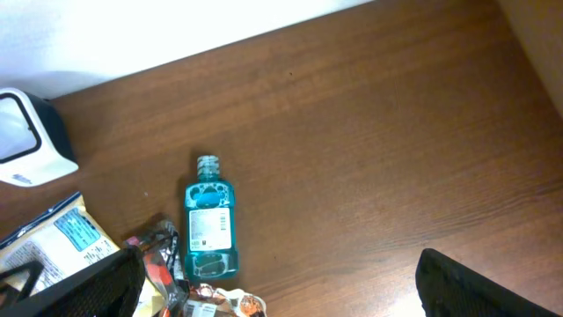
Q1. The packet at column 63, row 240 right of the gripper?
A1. nope

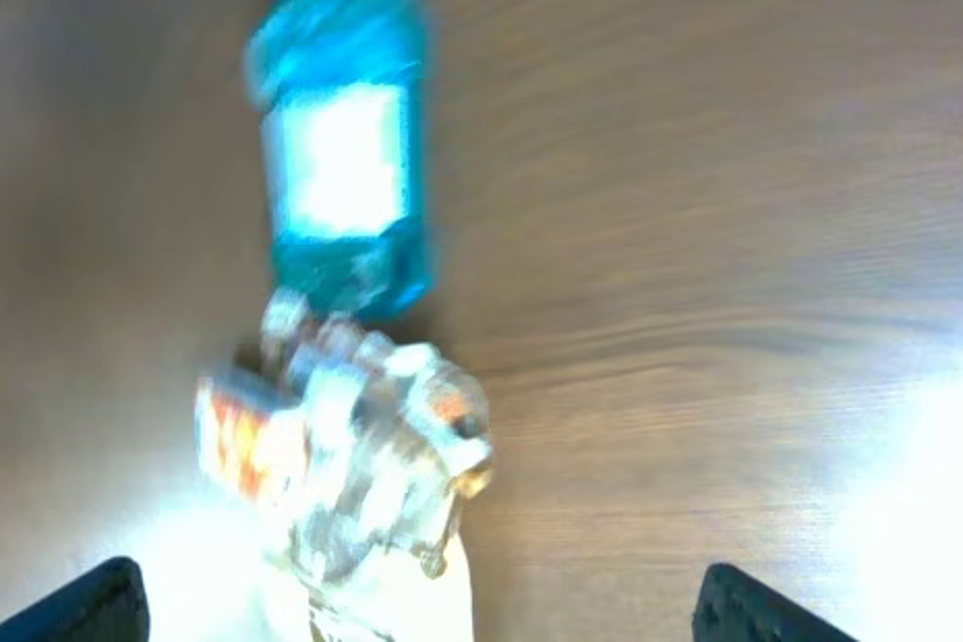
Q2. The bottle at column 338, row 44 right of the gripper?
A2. nope

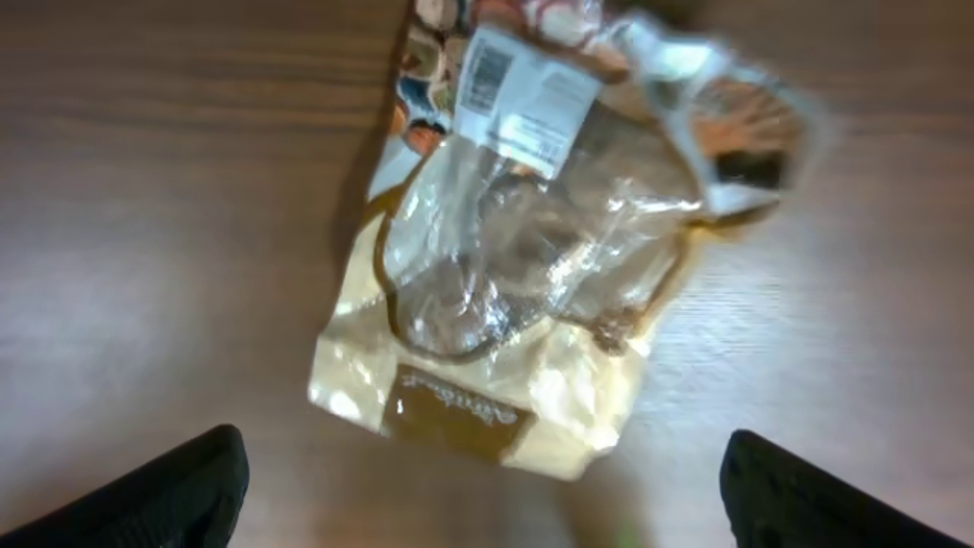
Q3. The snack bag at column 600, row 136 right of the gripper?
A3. yep

